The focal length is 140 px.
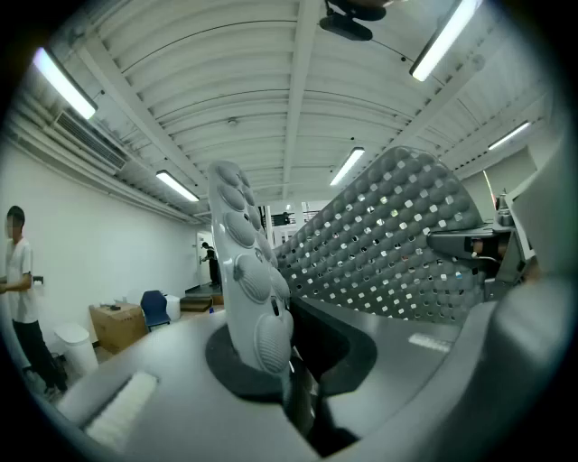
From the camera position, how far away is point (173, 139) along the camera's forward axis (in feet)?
4.169

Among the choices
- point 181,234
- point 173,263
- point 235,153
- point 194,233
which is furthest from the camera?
point 194,233

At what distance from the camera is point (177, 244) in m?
3.197

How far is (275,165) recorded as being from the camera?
2387mm

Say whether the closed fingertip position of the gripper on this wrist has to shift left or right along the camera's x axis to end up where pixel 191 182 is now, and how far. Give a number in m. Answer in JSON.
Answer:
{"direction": "left", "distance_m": 1.981}

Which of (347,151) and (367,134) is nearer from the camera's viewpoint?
(367,134)

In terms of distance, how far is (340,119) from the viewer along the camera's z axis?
1.463 metres

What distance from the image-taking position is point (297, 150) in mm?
2049

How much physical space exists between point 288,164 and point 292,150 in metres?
0.371

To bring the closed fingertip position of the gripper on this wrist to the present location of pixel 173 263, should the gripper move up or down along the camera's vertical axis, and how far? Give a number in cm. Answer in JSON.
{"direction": "down", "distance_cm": 85.6}

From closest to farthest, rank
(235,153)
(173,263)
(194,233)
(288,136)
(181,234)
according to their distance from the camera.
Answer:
(288,136) < (235,153) < (173,263) < (181,234) < (194,233)

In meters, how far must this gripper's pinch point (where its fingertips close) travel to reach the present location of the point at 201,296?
4.231

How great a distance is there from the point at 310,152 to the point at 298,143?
33.9 centimetres

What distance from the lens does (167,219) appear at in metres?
2.867

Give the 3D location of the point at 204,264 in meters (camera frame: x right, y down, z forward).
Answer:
(-3.125, 1.290, 4.503)

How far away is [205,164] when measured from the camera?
1955 millimetres

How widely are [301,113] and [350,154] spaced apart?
3.133 ft

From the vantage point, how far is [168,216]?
2.838m

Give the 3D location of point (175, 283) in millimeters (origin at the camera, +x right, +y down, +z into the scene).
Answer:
(-3037, 1444, 2898)

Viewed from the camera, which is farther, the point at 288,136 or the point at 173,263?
the point at 173,263

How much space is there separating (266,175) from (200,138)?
4.803 ft

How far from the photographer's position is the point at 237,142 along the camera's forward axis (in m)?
1.667

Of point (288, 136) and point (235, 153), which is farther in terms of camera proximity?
point (235, 153)

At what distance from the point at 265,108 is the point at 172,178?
1.619 meters

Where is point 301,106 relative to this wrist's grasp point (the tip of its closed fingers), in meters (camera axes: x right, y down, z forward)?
(0.133, -1.493, 1.158)

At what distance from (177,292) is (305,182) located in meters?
4.472

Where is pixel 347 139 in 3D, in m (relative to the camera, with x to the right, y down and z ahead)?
(0.928, -1.454, 1.851)
